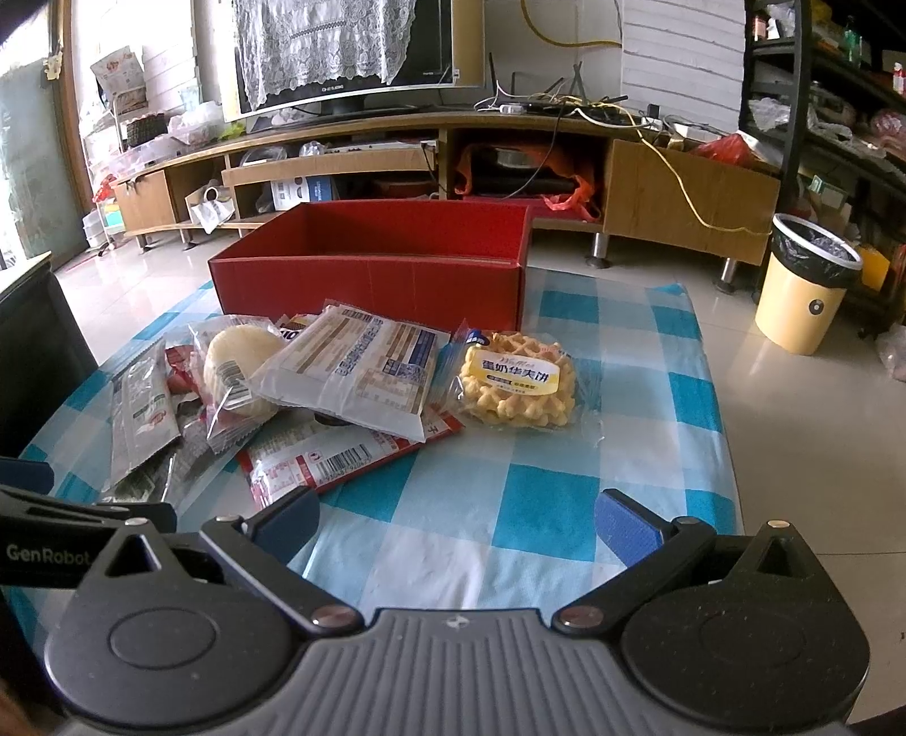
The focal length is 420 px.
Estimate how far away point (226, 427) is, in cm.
21.7
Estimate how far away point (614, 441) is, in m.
0.260
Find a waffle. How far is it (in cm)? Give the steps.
Position in the image: (518, 376)
Endpoints: (459, 378), (575, 381)
Apparent span = √((575 − 459)² + (381 − 378)²) = 116 px
Actual span ≈ 7.5 cm
Depth = focal length × actual span / apparent span = 420 × 7.5 / 116 = 27.2 cm
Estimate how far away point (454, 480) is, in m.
0.242
